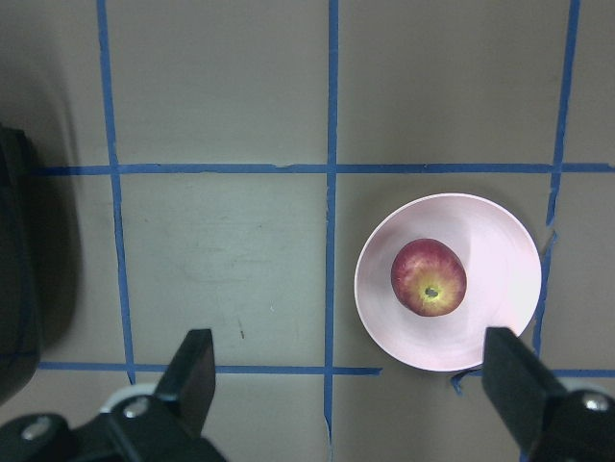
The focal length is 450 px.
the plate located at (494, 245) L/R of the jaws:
Right
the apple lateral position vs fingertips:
Right: 9.1 cm
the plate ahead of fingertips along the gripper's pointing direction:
33.2 cm
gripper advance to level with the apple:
26.7 cm
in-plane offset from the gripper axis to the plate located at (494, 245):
Right: 17.6 cm, down: 4.7 cm
